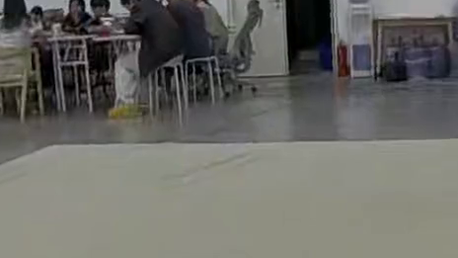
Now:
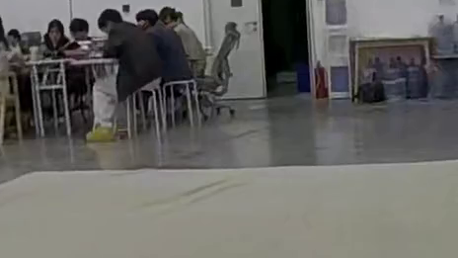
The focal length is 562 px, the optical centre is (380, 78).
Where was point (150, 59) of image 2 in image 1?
[172, 36]
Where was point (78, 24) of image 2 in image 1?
[99, 0]
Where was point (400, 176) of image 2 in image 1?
[424, 153]
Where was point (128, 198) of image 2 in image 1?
[149, 171]
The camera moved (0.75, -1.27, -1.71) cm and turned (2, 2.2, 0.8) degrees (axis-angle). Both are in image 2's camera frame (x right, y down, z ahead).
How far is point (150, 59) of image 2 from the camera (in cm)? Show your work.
In image 1: (172, 36)
Lens distortion: too large to triangulate
Estimated depth ≈ 471.3 cm
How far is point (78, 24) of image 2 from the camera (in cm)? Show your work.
In image 1: (99, 0)
Lens distortion: too large to triangulate
Estimated depth ≈ 592.4 cm
